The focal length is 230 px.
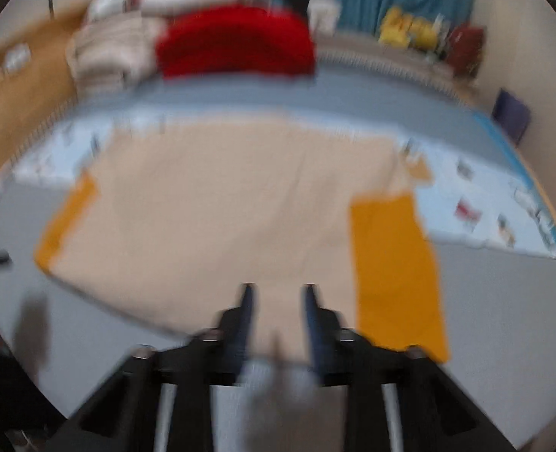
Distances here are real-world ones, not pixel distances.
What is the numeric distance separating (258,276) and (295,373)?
108 mm

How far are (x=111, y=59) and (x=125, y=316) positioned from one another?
0.959 metres

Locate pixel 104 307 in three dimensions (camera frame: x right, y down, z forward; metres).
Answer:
(-0.209, 0.098, 0.212)

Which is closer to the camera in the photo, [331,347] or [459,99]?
[331,347]

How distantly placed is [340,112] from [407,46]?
0.883 metres

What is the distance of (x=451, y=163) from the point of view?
423 mm

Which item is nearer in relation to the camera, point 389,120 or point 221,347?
point 221,347

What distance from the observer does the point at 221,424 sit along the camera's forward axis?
0.508 ft

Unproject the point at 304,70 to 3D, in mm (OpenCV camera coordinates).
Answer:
(90, -535, 677)

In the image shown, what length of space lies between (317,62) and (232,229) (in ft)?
3.035

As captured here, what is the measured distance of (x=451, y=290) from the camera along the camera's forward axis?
0.246 meters

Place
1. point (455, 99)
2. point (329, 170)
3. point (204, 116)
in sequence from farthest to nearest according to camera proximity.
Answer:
1. point (455, 99)
2. point (204, 116)
3. point (329, 170)

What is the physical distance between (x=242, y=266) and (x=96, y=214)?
0.846 feet

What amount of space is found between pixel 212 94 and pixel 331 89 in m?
0.355

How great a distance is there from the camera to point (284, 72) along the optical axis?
0.655 metres

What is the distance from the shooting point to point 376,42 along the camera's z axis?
32.44 inches

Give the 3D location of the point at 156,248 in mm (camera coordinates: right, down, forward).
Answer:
(-150, 27, 262)

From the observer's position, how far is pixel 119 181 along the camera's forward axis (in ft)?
1.092

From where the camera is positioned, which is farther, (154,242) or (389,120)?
(389,120)

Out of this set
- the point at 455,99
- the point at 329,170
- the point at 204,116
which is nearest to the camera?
the point at 329,170

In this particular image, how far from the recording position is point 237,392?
176mm

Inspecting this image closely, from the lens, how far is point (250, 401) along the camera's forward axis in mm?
171

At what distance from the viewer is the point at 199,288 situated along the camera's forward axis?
0.761ft
